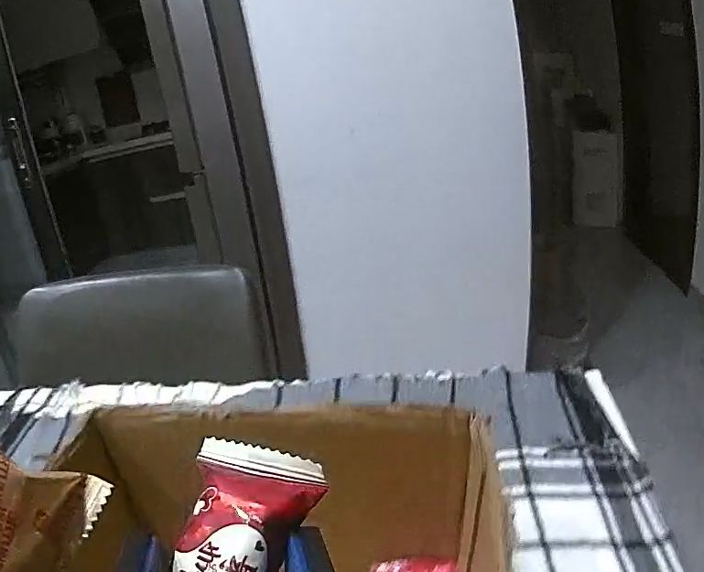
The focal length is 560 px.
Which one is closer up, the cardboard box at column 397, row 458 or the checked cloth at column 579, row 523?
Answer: Pretty sure it's the cardboard box.
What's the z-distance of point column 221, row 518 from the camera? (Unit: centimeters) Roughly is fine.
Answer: Roughly 11 centimeters.
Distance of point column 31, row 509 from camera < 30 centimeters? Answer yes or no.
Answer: Yes
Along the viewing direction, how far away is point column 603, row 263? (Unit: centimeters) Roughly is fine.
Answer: The camera is 283 centimeters from point column 603, row 263.
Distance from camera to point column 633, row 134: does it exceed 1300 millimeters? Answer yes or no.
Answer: Yes
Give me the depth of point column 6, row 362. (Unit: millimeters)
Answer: Point column 6, row 362 sits about 1718 millimeters away.
